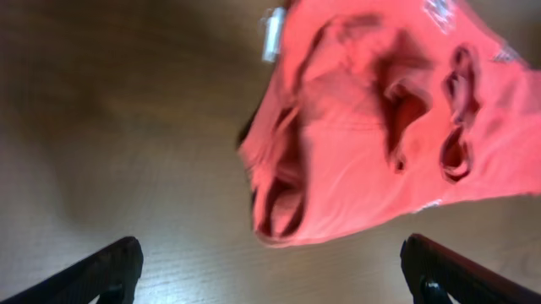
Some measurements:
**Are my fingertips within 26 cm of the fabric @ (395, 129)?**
Yes

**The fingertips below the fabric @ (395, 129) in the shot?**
Yes

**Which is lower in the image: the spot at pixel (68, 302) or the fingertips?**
The spot at pixel (68, 302)

